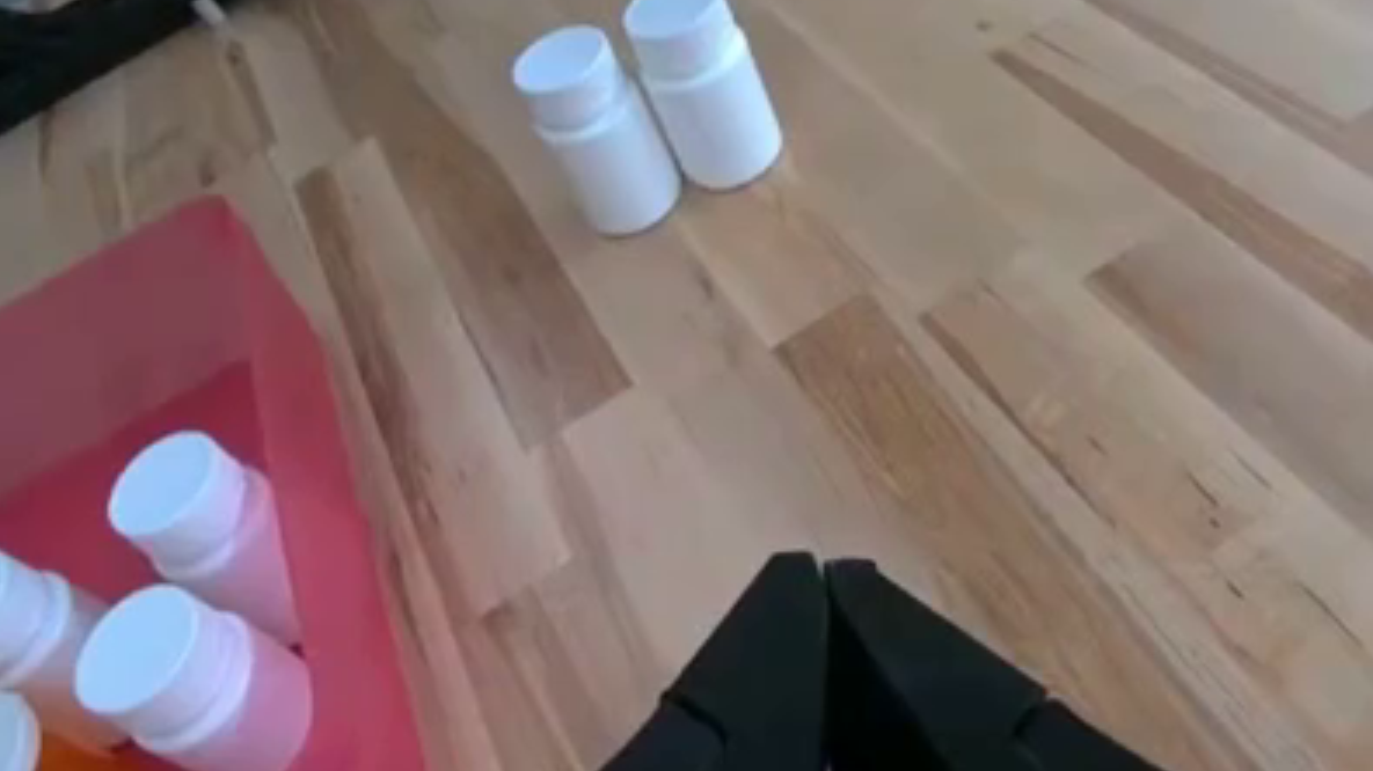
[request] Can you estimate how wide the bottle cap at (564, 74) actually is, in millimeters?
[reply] Maybe 33 millimeters.
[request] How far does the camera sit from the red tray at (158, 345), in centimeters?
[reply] 44.2 centimeters.
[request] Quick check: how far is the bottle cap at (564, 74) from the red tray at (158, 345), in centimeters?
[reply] Around 20.1 centimeters.
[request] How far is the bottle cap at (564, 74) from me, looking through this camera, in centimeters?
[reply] It's about 38.1 centimeters away.
